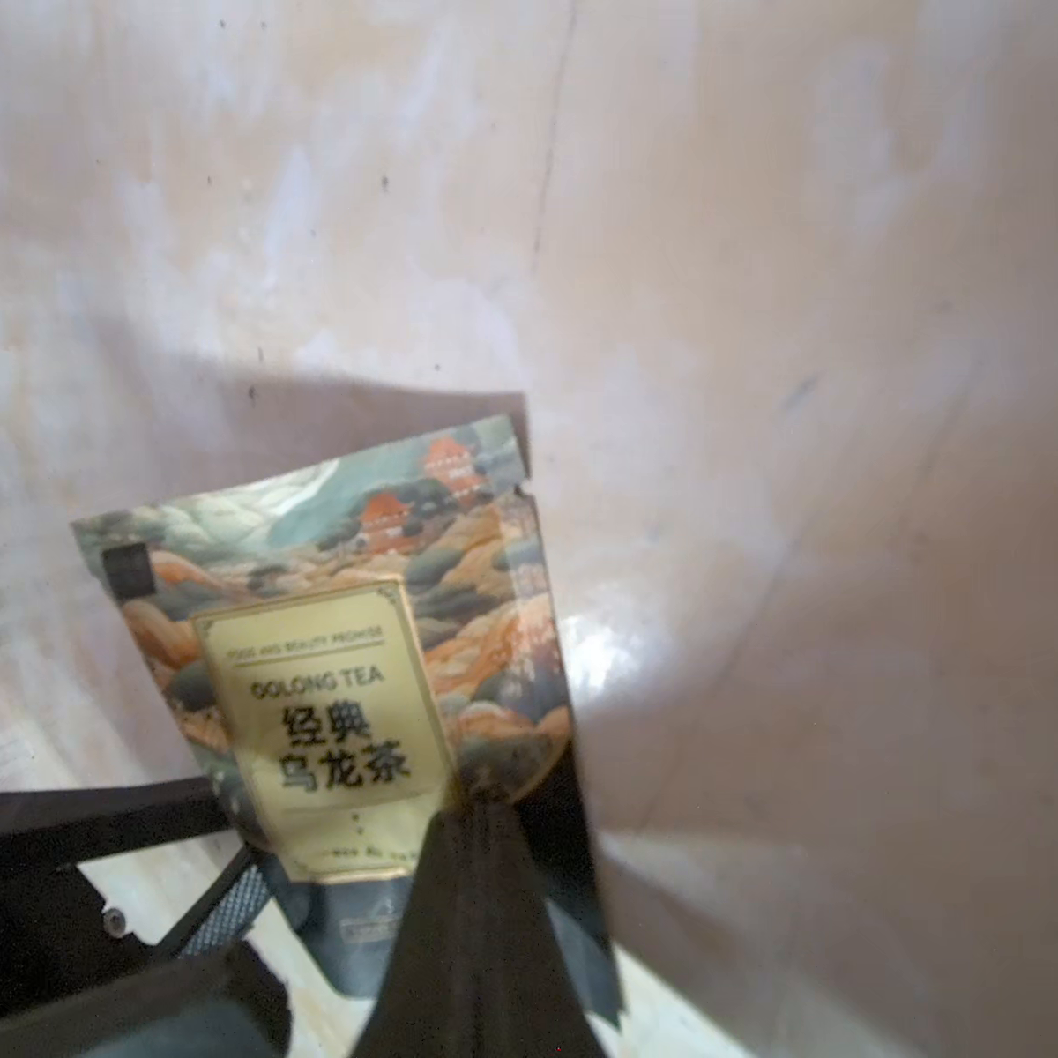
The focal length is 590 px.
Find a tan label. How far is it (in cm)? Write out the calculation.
Position in the image: (324, 696)
Edges: (295, 596), (374, 877)
Span in pixels = √((374 - 295)² + (877 - 596)²) = 292 px
True span ≈ 4.8 cm
Distance from the camera = focal length × true span / span in pixels = 590 × 4.8 / 292 = 9.7 cm
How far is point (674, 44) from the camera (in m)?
0.060
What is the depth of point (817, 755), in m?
0.068
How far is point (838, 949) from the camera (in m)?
0.071
